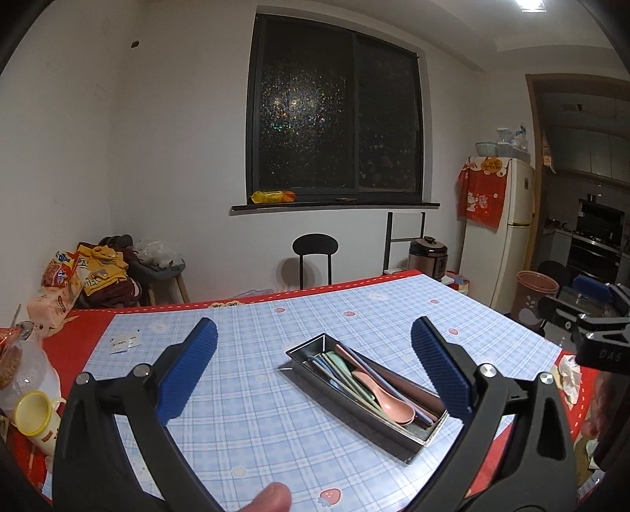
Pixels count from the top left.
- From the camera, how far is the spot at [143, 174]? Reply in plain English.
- The estimated depth of the spot at [143, 174] from the camera is 41.2 inches.
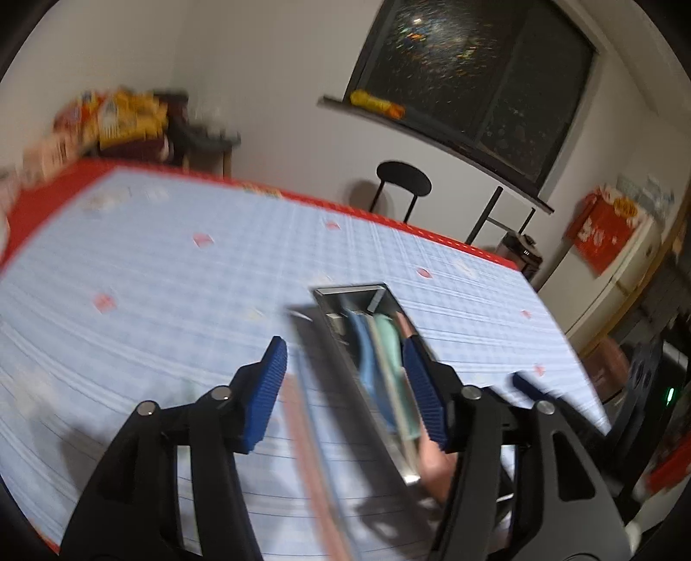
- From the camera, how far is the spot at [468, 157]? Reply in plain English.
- The estimated depth of the spot at [468, 157] from the camera is 46.1 inches.
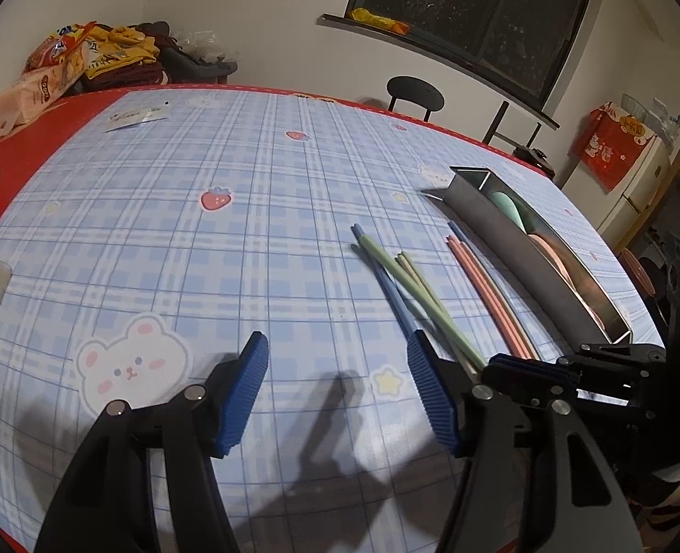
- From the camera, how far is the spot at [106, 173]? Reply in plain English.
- The estimated depth of the spot at [106, 173] from the camera is 7.3 inches.
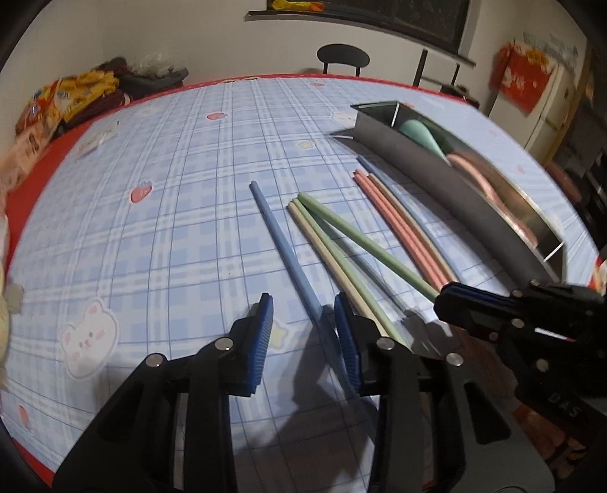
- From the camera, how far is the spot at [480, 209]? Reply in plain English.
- The estimated depth of the spot at [480, 209] from the camera is 6.2 inches.
